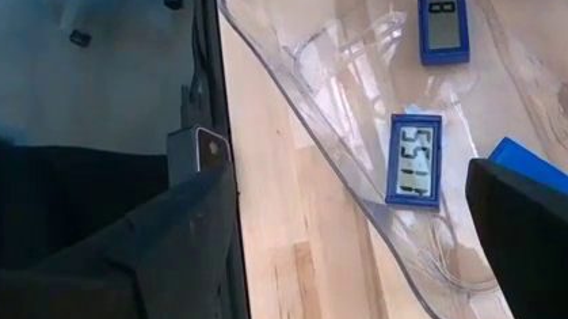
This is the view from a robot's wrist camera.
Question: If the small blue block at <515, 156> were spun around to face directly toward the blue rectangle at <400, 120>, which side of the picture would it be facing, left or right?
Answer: left

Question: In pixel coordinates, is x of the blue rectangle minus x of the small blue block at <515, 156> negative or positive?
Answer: negative

